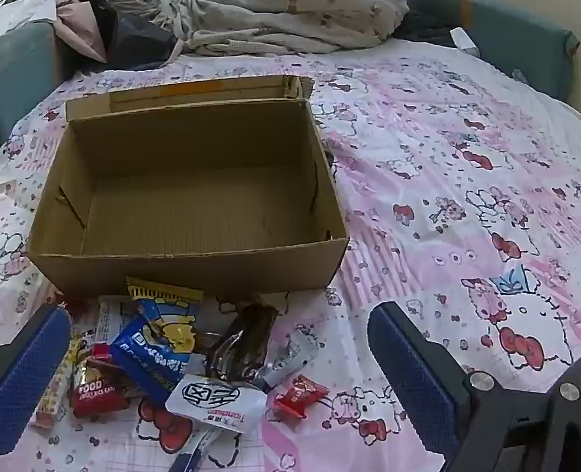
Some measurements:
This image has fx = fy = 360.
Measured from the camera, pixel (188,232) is forty centimetres away.
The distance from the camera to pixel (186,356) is twenty-eight centimetres.
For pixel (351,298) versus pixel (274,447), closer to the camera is pixel (274,447).
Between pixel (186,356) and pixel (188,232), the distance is sixteen centimetres.
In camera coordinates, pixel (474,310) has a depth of thirty-three centimetres.
